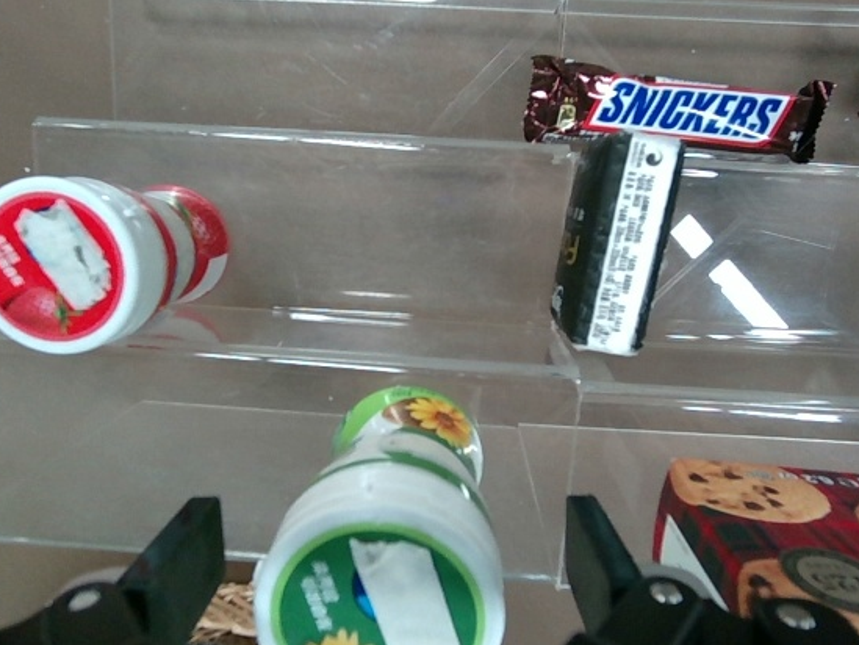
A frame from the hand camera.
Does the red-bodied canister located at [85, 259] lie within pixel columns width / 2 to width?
no

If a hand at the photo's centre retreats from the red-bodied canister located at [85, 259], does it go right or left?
right

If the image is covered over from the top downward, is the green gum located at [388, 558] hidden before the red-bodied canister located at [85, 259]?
no

